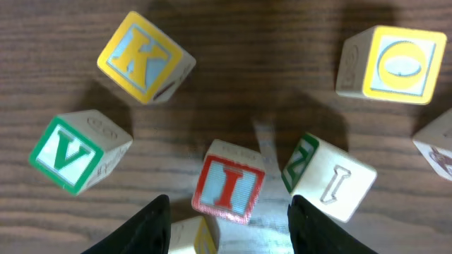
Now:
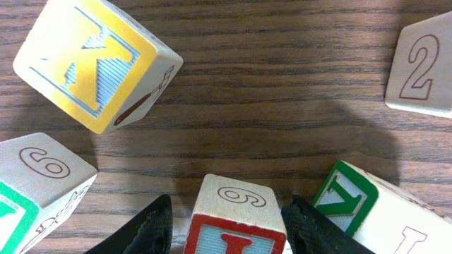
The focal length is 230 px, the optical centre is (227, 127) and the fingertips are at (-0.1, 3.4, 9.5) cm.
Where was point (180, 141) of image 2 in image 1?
[192, 118]
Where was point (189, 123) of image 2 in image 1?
[199, 106]
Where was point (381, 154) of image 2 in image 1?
[335, 129]
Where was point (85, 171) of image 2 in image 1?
[125, 137]
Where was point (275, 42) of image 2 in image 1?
[259, 50]
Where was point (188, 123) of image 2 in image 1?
[198, 105]
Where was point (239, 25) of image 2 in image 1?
[234, 38]
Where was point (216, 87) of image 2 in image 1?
[218, 80]
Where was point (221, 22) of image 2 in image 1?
[222, 37]
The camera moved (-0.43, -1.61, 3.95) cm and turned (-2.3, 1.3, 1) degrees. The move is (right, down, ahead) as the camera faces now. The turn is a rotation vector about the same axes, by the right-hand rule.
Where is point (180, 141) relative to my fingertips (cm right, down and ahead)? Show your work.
Same point in image 1: (192, 118)
Lens distortion: small
Without the rotation = (192, 118) rotated by (2.3, -1.3, -1) degrees = (186, 109)
Parallax in y = 109 - 141 = -32 px
Pixels from centre = 109 - 127 = -18 px
Depth = (focal length × move down - pixels from centre × move ahead) / parallax = (230 × (-1.61) - (-18) × 3.95) / (-32) = (-370.3 - (-71.1)) / (-32) = -299.2 / (-32) = 9.3 cm
Right of the camera = (x - centre x) × depth / focal length = (180 - 227) × 9.3 / 230 = -1.9 cm
Down from the camera = (y - centre y) × depth / focal length = (141 - 127) × 9.3 / 230 = 0.6 cm
Offset = (right, down, depth) - fingertips = (-1.9, 0.6, 9.3) - (-0.1, 3.4, 9.5) = (-1.8, -2.8, -0.2) cm
Between the fingers? no
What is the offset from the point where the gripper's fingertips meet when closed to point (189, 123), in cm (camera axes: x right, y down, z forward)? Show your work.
Same point in image 1: (199, 106)
Lens distortion: small
Without the rotation = (199, 106) rotated by (2.3, -1.3, -1) degrees = (193, 97)
Parallax in y = 97 - 123 = -26 px
Pixels from centre = 97 - 127 = -30 px
Depth = (focal length × move down - pixels from centre × move ahead) / parallax = (230 × (-1.61) - (-30) × 3.95) / (-26) = (-370.3 - (-118.5)) / (-26) = -251.8 / (-26) = 9.7 cm
Right of the camera = (x - centre x) × depth / focal length = (189 - 227) × 9.7 / 230 = -1.6 cm
Down from the camera = (y - centre y) × depth / focal length = (123 - 127) × 9.7 / 230 = -0.2 cm
Offset = (right, down, depth) - fingertips = (-1.6, -0.2, 9.7) - (-0.1, 3.4, 9.5) = (-1.5, -3.6, 0.2) cm
Between the fingers? no
